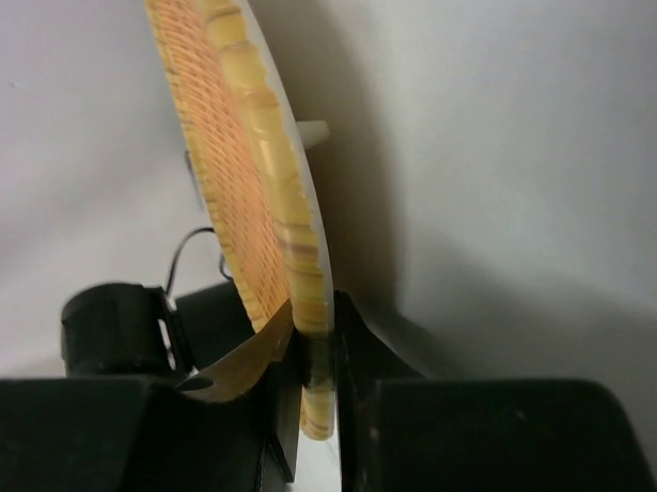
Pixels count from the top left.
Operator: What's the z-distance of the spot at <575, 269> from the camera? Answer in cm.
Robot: The depth is 6.9 centimeters.
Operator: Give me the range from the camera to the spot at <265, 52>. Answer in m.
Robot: Maybe 0.101 meters.
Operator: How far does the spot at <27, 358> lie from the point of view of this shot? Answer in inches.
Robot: Its depth is about 24.1 inches.
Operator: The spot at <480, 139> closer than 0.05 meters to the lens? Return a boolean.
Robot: False
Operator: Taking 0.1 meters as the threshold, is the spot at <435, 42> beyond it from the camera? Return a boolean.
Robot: False
